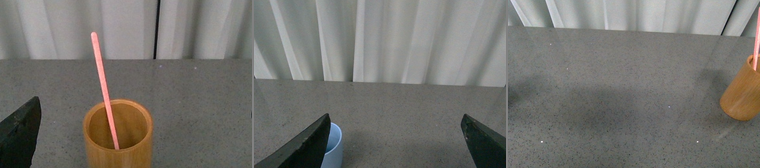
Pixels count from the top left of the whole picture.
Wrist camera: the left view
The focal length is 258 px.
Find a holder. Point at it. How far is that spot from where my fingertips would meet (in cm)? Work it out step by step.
Where the fingertips would meet: at (140, 104), depth ≈ 10.0 cm
Holder: at (117, 159), depth ≈ 26.3 cm
Forward = object depth − fingertip depth = 26.3 − 10.0 = 16.3 cm
Right of the fingertips ≈ -1.0 cm
Down from the fingertips ≈ 9.4 cm
Distance = √(forward² + right² + down²) = √(16.3² + (-1.0)² + 9.4²) = 18.8 cm
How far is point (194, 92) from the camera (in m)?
0.532
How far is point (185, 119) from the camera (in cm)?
47.0
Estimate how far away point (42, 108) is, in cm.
49.8
